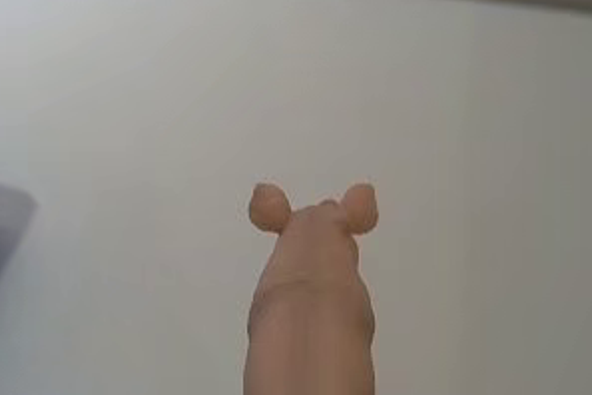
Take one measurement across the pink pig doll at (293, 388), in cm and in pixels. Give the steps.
True size ≈ 2.8 cm
Edge pixels: (244, 388), (373, 388)
Apparent size = 373 - 244 = 129 px
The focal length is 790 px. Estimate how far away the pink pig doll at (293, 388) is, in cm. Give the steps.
Depth = focal length * true size / apparent size = 790 * 2.8 / 129 = 17.1 cm
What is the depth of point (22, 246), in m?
0.315
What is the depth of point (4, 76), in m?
0.396
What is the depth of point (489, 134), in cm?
37.5
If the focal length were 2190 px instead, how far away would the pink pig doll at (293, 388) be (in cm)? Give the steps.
Depth = focal length * true size / apparent size = 2190 * 2.8 / 129 = 47.5 cm
